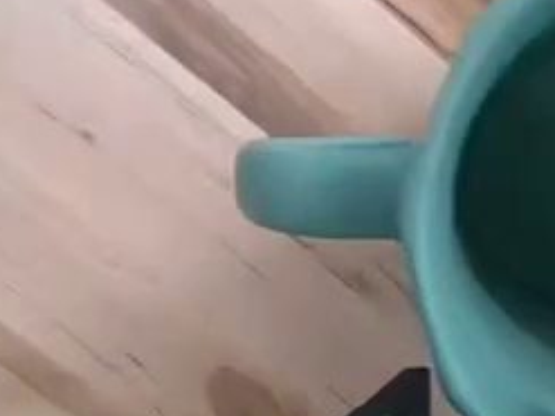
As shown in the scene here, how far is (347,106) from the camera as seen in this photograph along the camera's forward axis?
0.641 ft

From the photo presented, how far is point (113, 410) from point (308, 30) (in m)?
0.120

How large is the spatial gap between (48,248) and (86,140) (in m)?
0.032

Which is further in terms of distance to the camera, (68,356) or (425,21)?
(68,356)

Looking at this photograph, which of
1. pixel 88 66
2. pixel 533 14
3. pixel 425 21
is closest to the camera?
pixel 533 14

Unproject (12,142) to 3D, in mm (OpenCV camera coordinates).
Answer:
(-67, -16, 216)

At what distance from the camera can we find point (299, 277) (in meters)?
0.205

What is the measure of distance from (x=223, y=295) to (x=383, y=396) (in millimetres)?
122

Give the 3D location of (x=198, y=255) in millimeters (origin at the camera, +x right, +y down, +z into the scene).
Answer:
(-20, 13, 210)

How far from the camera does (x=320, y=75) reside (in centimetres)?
19.6

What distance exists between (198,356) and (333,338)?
0.038m

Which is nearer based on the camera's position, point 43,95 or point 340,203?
point 340,203

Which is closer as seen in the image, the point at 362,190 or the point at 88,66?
the point at 362,190

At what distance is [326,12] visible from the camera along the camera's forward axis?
0.193 m

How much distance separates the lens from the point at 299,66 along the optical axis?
19.7 cm

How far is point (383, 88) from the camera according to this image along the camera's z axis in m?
0.193

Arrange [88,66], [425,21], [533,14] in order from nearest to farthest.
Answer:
[533,14]
[425,21]
[88,66]

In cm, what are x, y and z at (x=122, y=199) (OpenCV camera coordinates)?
(-4.0, -0.2, 21.2)

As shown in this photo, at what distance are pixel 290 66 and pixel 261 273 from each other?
56 millimetres

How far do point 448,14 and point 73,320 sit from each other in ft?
0.433

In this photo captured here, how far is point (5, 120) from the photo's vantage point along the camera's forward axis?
8.47 inches

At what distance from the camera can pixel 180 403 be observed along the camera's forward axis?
0.217 meters

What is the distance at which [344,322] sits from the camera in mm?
204
